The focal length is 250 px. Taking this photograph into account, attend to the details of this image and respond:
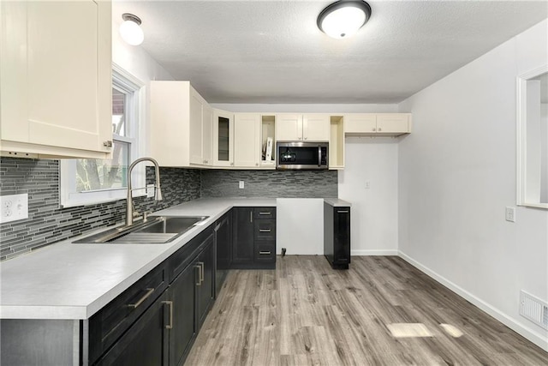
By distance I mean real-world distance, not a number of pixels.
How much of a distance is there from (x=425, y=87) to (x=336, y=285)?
2.73m

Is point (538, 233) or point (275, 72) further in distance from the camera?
point (275, 72)

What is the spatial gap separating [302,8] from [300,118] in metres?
1.93

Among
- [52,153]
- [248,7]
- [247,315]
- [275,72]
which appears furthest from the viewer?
[275,72]

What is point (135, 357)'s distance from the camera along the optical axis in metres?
0.98

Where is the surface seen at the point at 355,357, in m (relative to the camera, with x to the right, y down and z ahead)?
(0.56, 1.20, 1.72)

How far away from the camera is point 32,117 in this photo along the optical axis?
84 centimetres

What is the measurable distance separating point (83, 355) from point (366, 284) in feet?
9.12

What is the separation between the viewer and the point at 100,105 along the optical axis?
1.14 metres

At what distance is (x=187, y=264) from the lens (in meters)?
1.57

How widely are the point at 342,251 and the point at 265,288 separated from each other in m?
1.16

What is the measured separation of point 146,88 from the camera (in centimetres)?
230

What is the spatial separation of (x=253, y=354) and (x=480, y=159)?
262cm

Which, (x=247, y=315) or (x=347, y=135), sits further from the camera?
(x=347, y=135)

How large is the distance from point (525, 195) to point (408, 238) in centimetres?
186

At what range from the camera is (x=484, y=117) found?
7.64 feet

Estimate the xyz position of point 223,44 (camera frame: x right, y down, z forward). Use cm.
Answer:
(-44, -119, 213)

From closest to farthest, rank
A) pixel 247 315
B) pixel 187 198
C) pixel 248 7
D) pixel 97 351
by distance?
pixel 97 351
pixel 248 7
pixel 247 315
pixel 187 198

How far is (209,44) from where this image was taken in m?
2.14

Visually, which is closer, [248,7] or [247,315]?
[248,7]

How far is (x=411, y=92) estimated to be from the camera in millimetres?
3406

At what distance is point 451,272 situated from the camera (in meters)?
2.75

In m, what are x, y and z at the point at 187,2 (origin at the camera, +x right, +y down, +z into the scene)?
(-0.56, -1.18, 1.62)
